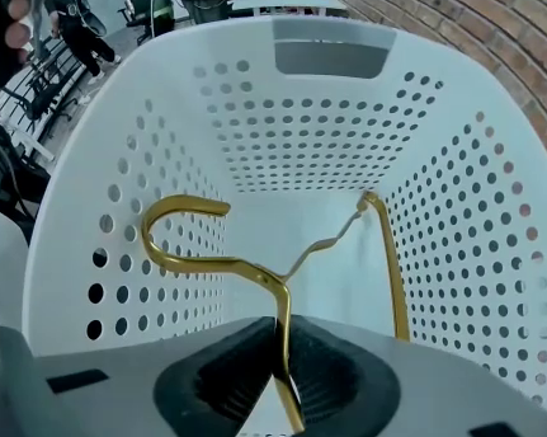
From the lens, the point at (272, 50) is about 4.0 inches away.
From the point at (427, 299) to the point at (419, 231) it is 2.9 inches.
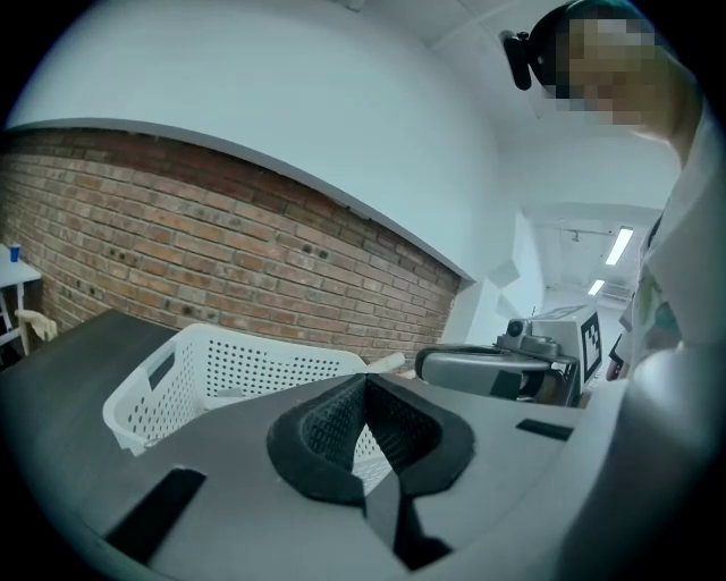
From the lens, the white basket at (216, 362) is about 10.2 inches away.
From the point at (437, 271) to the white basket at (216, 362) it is 46.1 inches.
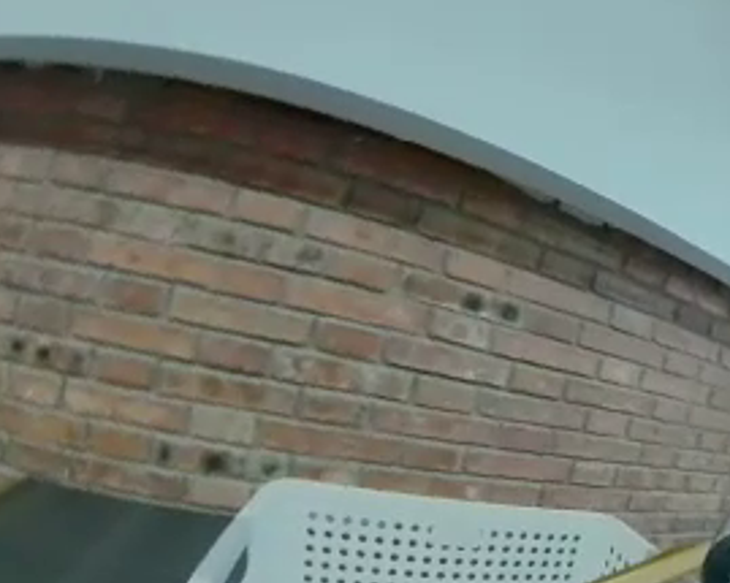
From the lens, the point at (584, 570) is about 12.9 inches away.
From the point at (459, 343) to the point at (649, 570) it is 20.9 inches.
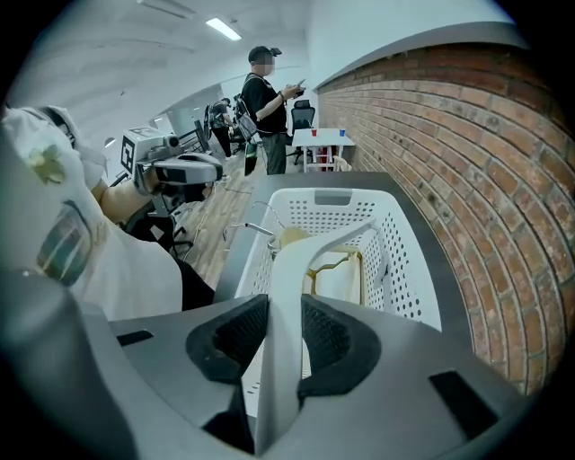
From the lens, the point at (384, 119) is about 23.7 inches away.
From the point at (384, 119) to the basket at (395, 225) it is 34.3 inches.
